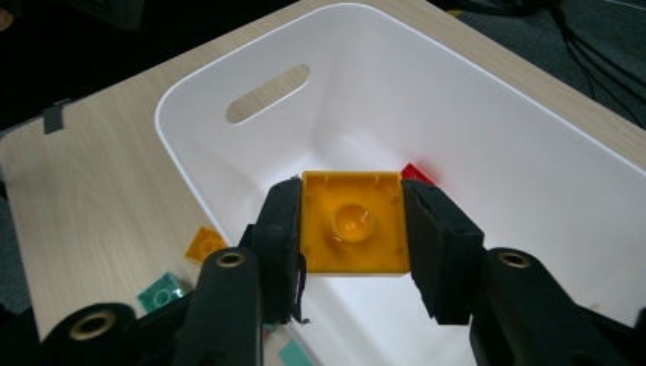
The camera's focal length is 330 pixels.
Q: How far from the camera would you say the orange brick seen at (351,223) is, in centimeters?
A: 8.9 cm
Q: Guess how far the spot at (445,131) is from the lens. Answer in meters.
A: 0.264 m
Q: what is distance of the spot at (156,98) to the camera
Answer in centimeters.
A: 42.2 cm
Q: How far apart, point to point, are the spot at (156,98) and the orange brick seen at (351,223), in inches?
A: 16.4 in
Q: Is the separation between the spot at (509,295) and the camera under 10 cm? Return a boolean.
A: true
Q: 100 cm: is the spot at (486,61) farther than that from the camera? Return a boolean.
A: false
